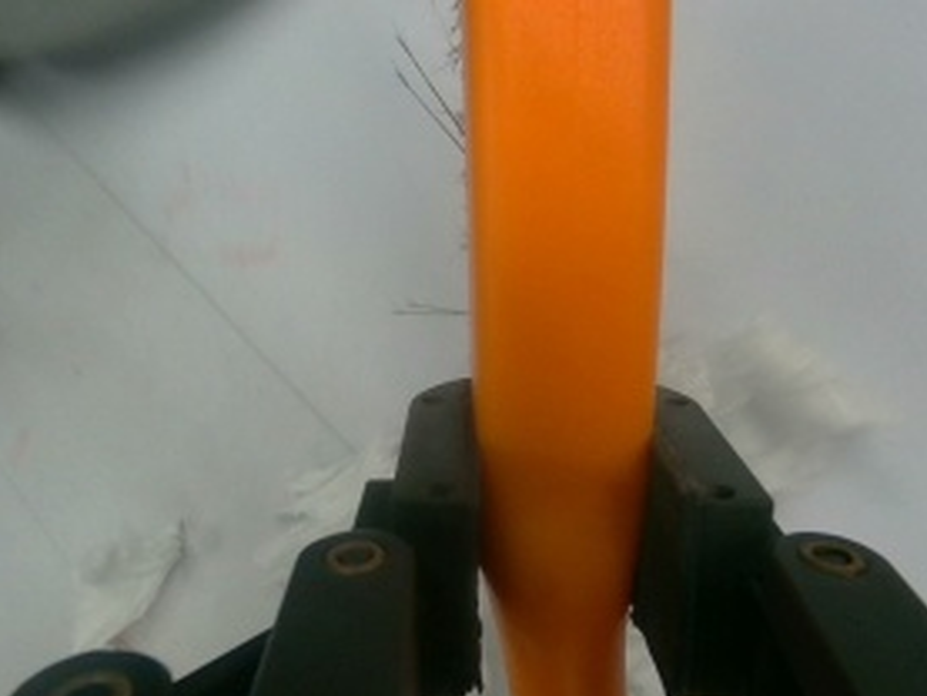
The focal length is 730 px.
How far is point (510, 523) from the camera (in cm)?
9.0
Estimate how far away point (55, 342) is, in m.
0.249
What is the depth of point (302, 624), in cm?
6.2
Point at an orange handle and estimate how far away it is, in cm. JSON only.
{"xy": [567, 58], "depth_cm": 7.7}
